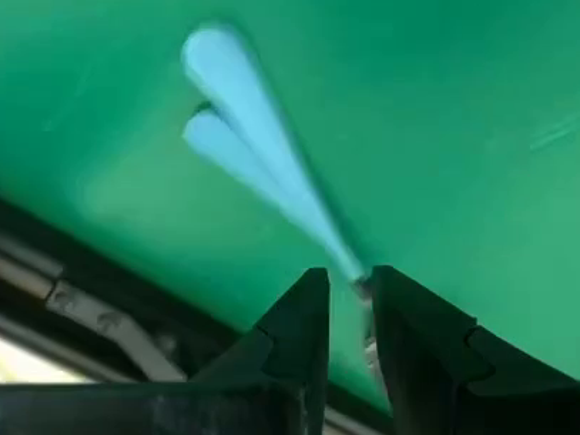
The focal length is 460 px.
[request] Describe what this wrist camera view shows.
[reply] A hand tool with two light blue handles is seen against a green surface, with its narrow end near the dark gripper fingers. A dark edge with metal parts crosses the lower left corner.
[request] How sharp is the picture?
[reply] The picture is soft and blurry, with few crisp details.
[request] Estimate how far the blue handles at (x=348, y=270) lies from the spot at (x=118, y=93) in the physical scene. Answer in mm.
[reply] About 107 millimetres, straight-line.
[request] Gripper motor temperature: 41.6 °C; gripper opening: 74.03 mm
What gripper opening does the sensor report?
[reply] 74.03 mm
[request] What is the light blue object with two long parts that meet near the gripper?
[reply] A hand tool with blue handles
